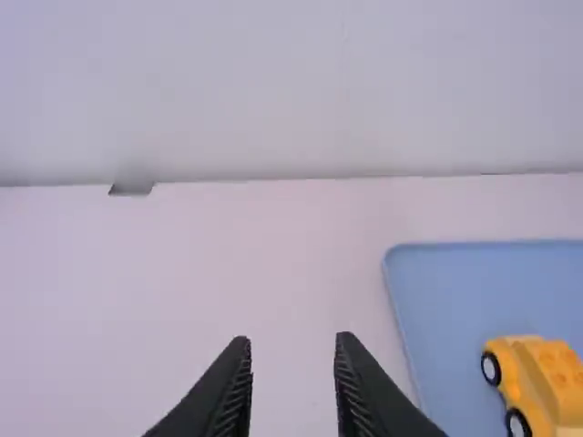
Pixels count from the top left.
At what distance from the camera does the spot at (x=447, y=422) appear in centimeters? Format: JSON
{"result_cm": 29.4}
depth check: the car at (x=539, y=381) vs the spot at (x=101, y=402), which is farther
Format: JSON
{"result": "spot at (x=101, y=402)"}
In this picture, how far from the camera is the spot at (x=565, y=48) in centimeters? Format: JSON
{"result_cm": 46.3}
